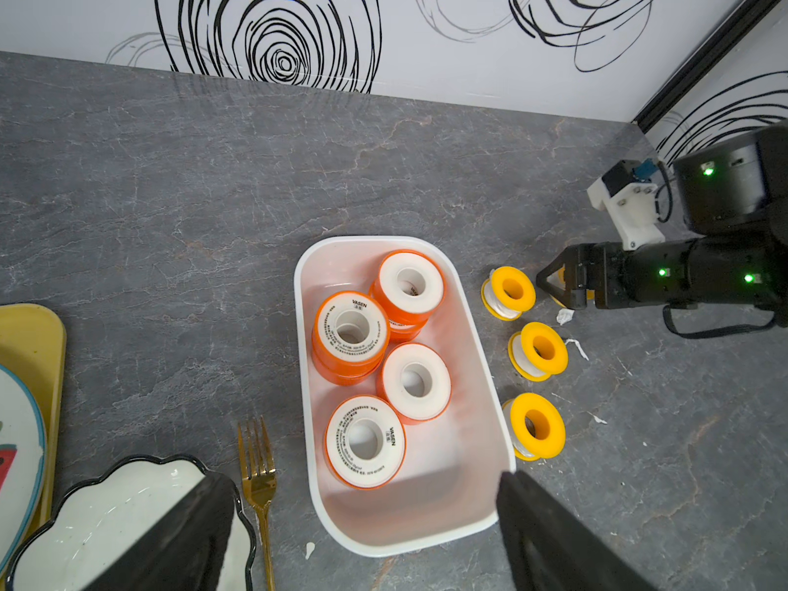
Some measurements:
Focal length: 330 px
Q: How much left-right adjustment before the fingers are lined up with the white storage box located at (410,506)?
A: 4.1 cm to the right
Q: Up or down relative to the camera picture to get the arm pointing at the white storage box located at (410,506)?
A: Down
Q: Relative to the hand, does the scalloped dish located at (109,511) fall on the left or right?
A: Left
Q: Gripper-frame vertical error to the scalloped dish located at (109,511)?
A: 14.8 cm down
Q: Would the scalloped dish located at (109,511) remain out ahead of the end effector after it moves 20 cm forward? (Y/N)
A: N
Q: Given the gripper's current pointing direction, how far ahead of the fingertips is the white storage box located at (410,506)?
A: Approximately 11.9 cm
